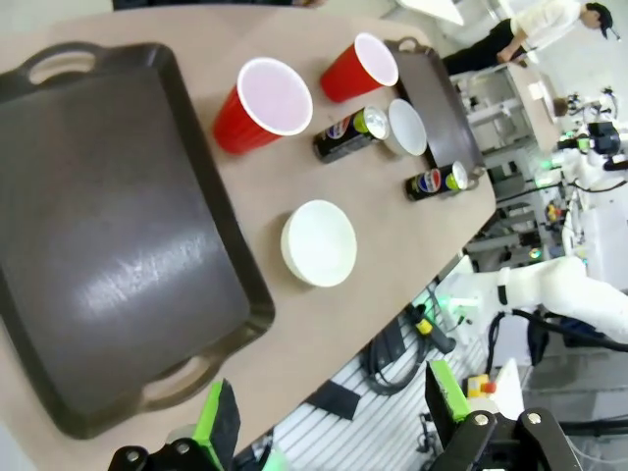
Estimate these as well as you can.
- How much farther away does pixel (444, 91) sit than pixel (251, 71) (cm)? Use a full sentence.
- Along the optical axis, pixel (444, 91) is offset behind pixel (251, 71) by 51.5 cm.
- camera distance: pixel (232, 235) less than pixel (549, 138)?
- yep
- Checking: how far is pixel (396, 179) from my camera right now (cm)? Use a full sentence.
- The depth at pixel (396, 179) is 66.6 cm.
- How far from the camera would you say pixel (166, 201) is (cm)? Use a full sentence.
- Along the camera's viewing axis, pixel (166, 201) is 37.8 cm out.
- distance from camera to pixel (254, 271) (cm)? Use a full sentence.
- The z-distance from the camera to pixel (254, 271) is 41.4 cm.
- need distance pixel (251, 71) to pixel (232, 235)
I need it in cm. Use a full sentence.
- The estimated distance from pixel (232, 235) to pixel (251, 71) is 19.1 cm.
